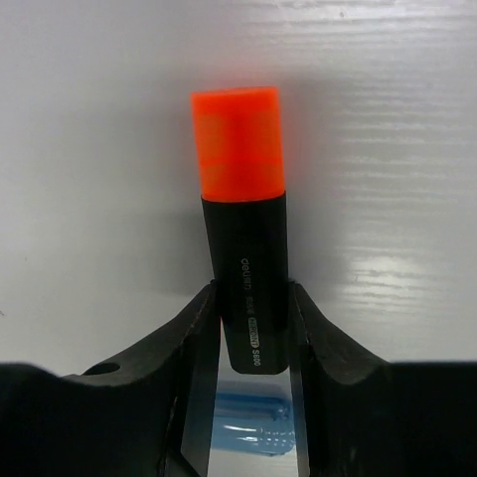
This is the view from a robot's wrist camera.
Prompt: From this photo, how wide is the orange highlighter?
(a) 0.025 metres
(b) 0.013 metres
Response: (a)

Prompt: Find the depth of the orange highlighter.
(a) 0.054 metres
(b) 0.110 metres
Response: (b)

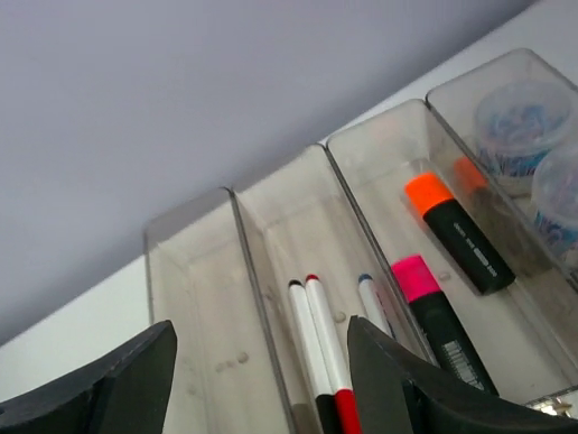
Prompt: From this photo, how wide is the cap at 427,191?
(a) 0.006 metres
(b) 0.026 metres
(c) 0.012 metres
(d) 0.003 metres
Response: (b)

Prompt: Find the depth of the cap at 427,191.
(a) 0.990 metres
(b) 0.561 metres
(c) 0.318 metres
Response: (c)

